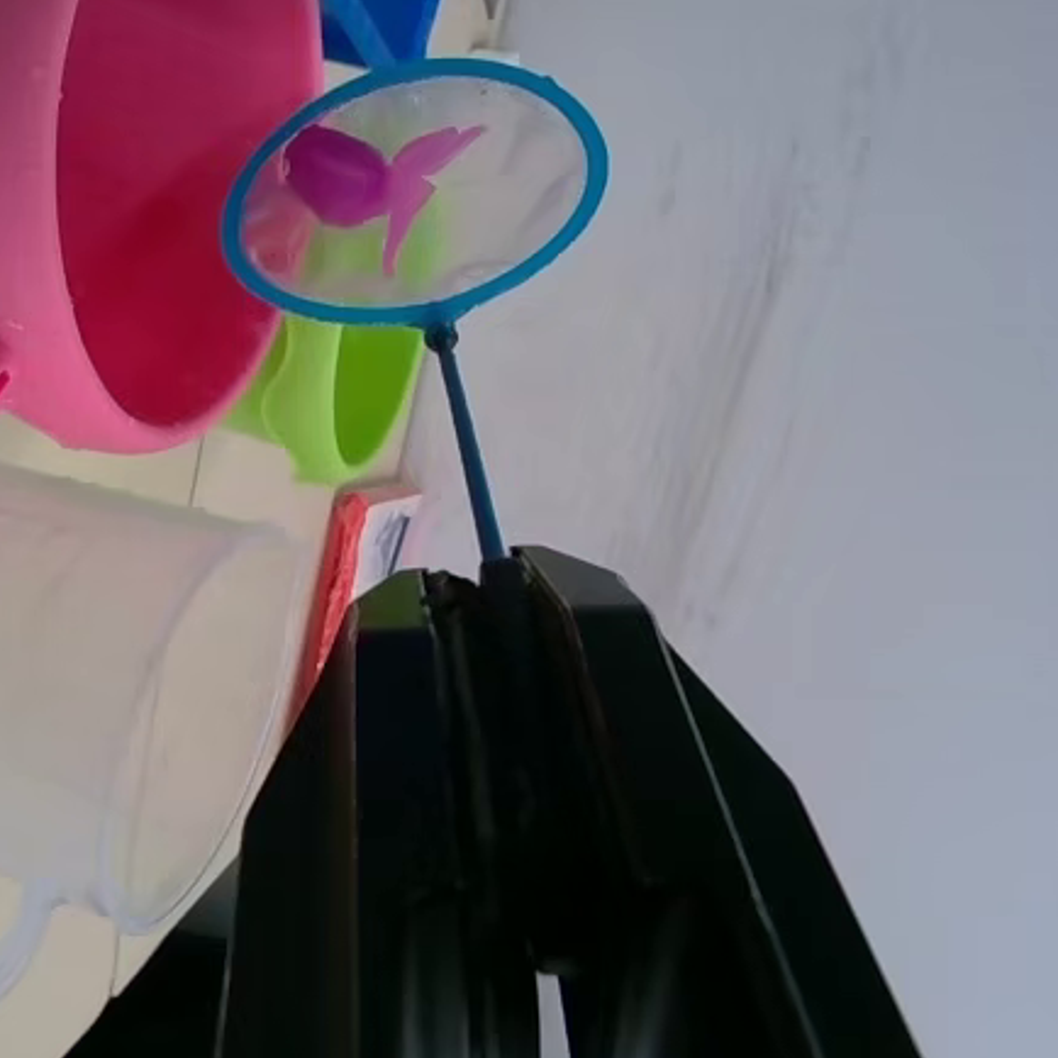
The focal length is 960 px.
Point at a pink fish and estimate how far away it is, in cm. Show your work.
Position in the image: (340, 174)
Edge pixels: (314, 125), (428, 196)
Apparent size = √((428 − 314)² + (196 − 125)²) = 134 px
Real size ≈ 2.6 cm
Distance = focal length × real size ÷ apparent size = 960 × 2.6 ÷ 134 = 18.6 cm
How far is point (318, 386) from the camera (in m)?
0.31
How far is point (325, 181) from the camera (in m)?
0.18
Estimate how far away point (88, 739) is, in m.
0.18
